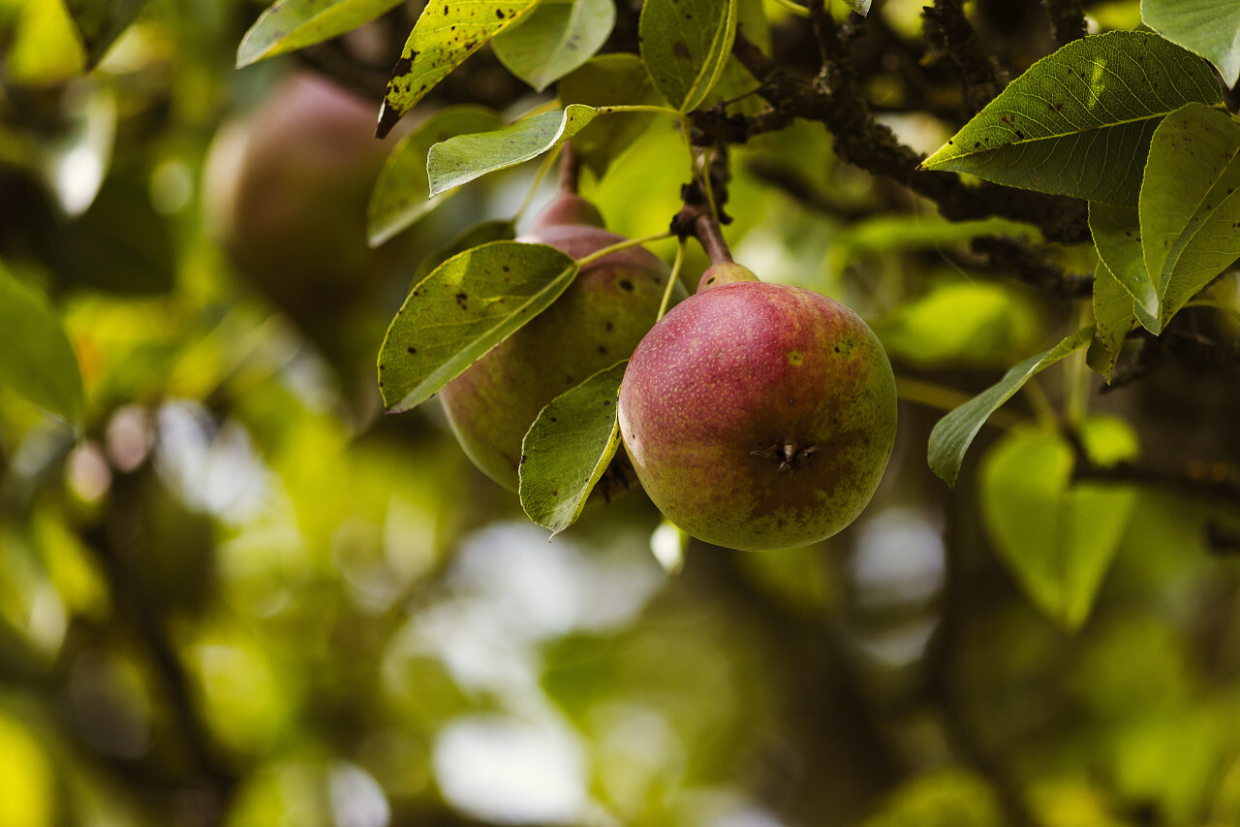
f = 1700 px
Prompt: Can I get the width of the leaf @ (x=1080, y=118)? Measure in centimeters. No need to be exact.
Response: 4

Prompt: Can I get the width of the pear @ (x=759, y=414)? Measure in centimeters. No need to be exact.
Response: 6

Prompt: Can you tell how far the unripe green pear @ (x=556, y=341) is from the camera? Measure in centimeters. No need to be exact.
Response: 43

